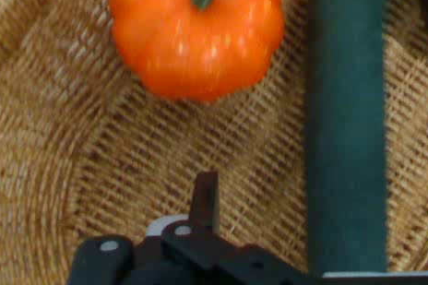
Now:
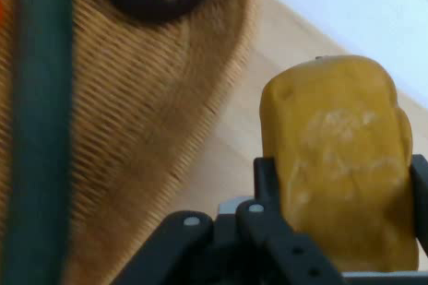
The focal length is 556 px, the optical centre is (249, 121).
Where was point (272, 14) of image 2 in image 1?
out of view
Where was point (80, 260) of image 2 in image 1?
out of view
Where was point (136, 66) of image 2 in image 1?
out of view
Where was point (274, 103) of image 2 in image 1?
out of view
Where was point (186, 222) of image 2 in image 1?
on the gripper
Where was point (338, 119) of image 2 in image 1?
out of view
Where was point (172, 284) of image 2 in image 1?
on the gripper
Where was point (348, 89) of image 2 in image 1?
out of view
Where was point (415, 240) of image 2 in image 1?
out of view
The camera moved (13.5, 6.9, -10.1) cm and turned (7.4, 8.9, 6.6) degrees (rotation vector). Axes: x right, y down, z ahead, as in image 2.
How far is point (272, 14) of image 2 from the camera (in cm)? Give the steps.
Same point in image 1: out of view, so can't triangulate
Depth by eye ~ 44.1 cm
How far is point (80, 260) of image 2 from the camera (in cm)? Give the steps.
Same point in image 1: out of view, so can't triangulate
Depth by eye ~ 35.6 cm
